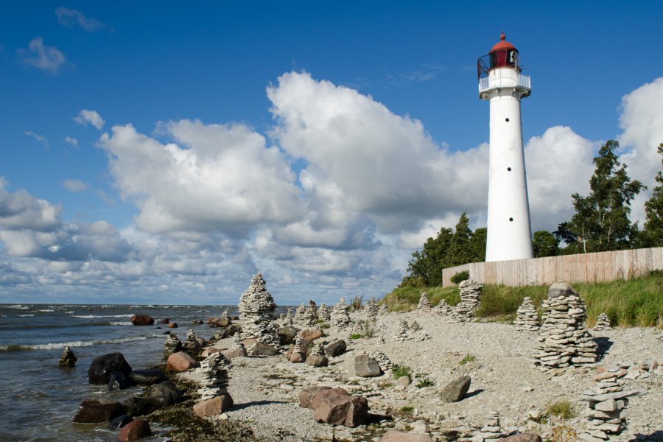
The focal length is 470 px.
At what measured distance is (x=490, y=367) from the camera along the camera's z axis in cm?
1271

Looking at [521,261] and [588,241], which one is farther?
[588,241]

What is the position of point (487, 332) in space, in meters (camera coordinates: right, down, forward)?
(5.82, 4.17, 17.70)

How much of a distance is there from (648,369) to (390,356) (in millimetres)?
7896

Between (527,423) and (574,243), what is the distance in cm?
3236

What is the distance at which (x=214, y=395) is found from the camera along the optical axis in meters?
12.3

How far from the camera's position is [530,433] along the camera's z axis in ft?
26.3

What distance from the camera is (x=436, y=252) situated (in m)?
51.2

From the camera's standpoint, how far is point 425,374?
44.4ft

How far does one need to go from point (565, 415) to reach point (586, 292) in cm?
1269

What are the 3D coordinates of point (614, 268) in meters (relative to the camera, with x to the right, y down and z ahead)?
(13.16, 2.21, 22.03)

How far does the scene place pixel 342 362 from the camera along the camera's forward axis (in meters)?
17.3

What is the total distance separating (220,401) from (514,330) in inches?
425

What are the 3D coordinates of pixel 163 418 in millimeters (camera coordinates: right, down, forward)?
(-4275, 5024, 12039)

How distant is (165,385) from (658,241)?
27717 millimetres

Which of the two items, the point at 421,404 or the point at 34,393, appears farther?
the point at 34,393

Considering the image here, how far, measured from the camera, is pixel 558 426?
341 inches

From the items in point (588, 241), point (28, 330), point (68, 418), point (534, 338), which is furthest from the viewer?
point (28, 330)

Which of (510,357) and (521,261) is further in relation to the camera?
(521,261)

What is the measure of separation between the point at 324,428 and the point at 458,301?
1907 centimetres

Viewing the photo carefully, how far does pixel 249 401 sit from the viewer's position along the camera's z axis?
12766 mm

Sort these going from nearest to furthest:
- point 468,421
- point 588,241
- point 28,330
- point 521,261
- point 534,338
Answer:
point 468,421 < point 534,338 < point 521,261 < point 588,241 < point 28,330

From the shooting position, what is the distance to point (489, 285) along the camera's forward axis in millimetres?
27766
